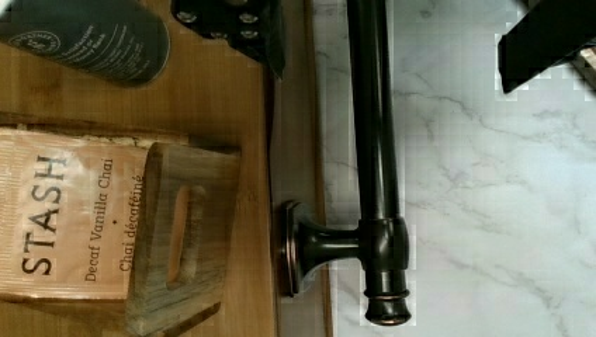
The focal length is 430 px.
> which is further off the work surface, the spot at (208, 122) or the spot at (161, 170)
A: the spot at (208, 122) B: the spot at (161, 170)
B
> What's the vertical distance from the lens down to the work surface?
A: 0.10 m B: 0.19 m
B
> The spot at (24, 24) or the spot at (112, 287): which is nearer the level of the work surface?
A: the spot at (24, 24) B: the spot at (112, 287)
B
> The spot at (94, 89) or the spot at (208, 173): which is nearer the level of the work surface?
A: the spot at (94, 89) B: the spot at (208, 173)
A
